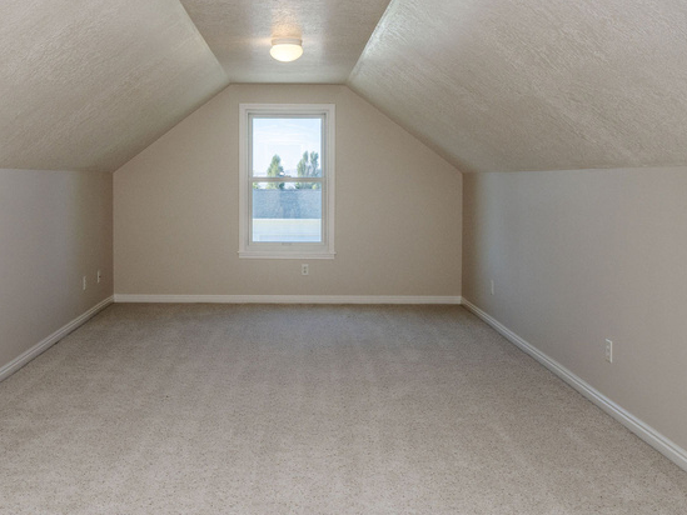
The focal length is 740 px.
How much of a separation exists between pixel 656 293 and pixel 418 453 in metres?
1.31

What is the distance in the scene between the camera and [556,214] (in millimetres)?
4822

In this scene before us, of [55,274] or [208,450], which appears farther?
[55,274]

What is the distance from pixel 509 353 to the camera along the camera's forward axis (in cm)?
542

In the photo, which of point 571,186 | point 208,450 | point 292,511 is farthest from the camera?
point 571,186

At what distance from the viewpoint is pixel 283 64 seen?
19.1 feet

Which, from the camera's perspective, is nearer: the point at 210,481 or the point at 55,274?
the point at 210,481

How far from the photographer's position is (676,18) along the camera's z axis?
2141 mm

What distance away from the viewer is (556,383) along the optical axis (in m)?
4.64

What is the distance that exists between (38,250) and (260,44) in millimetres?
2099

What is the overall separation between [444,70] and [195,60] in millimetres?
1901

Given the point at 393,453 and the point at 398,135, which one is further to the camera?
the point at 398,135

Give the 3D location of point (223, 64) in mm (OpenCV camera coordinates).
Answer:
(-967, -1556, 5781)

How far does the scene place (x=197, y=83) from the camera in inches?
232

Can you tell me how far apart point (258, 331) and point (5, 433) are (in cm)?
265

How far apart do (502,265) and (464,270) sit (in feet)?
4.11

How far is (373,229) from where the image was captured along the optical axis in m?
7.37

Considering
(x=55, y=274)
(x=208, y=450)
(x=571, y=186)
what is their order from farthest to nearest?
(x=55, y=274), (x=571, y=186), (x=208, y=450)

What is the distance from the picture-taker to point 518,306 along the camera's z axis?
567cm

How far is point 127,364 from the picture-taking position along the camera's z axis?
4.86 meters

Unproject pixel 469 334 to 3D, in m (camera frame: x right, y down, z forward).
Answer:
(0.99, 0.60, 6.04)

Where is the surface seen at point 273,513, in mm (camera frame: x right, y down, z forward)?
(-260, 923, 2770)

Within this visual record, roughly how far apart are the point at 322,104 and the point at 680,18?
5.30 meters
